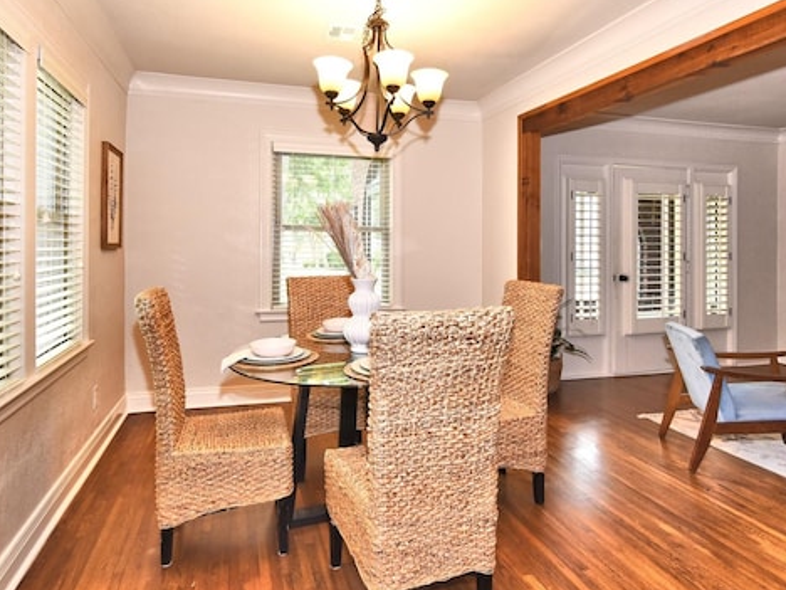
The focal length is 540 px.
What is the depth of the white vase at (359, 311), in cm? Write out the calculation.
Opposite edges: (368, 276), (355, 355)
Actual span ≈ 37.0 cm
Apparent span = √((368 − 355)² + (355 − 276)²) = 80 px
Depth = focal length × actual span / apparent span = 540 × 37.0 / 80 = 249.8 cm
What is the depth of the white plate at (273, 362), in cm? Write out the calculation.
Opposite edges: (241, 363), (311, 351)
Actual span ≈ 31.0 cm
Apparent span = √((311 − 241)² + (363 − 351)²) = 71 px
Depth = focal length × actual span / apparent span = 540 × 31.0 / 71 = 235.8 cm
